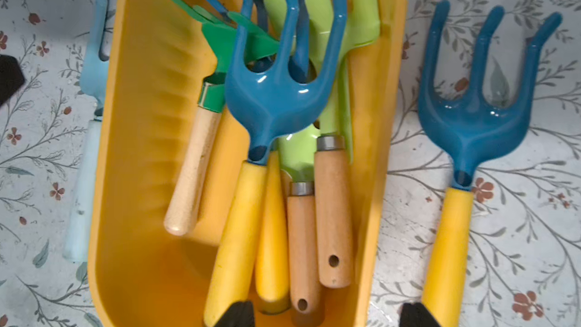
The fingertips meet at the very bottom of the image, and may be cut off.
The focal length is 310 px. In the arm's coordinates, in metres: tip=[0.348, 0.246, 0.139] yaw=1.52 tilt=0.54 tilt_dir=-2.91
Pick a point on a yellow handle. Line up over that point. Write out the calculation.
Yellow handle: at (279, 96)
Spot straight below the gripper: (360, 236)
Offset right in the image ≈ -0.051 m
Offset up in the image ≈ 0.085 m
Image right, in the arm's axes = (cos(yaw), sin(yaw)) = (cos(1.52), sin(1.52)) = (0.051, 0.999)
Image up, in the arm's axes = (-sin(yaw), cos(yaw)) = (-0.999, 0.051)
Move = offset right × image right + offset up × image up = -0.051 × (0.051, 0.999) + 0.085 × (-0.999, 0.051) = (-0.088, -0.047) m
New position = tip + move = (0.348, 0.246) + (-0.088, -0.047) = (0.260, 0.199) m
Length of the move = √((-0.088)² + (-0.047)²) = 0.100 m
Lined up before moving (within 0.02 m)? 0.100 ≥ 0.02, so no
